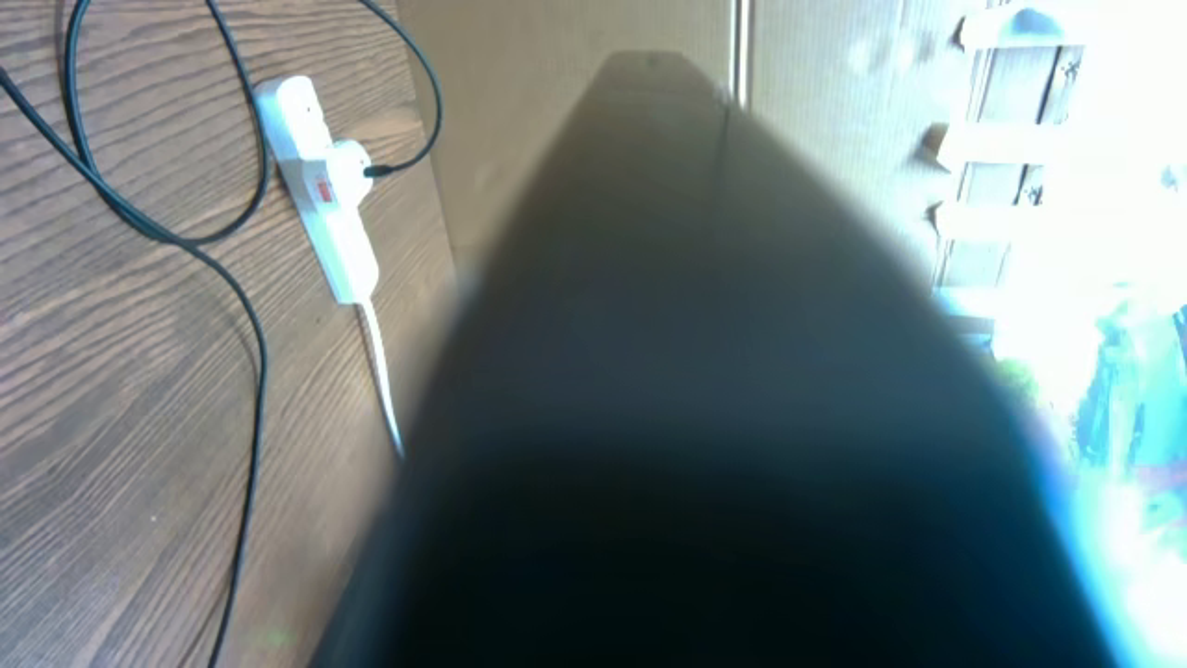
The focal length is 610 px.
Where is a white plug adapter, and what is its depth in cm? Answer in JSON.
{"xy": [323, 164], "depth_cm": 49.1}
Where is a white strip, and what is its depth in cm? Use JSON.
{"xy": [364, 305], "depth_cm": 62.5}
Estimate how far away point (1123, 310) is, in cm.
93.6
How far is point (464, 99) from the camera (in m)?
0.819
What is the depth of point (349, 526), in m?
0.592
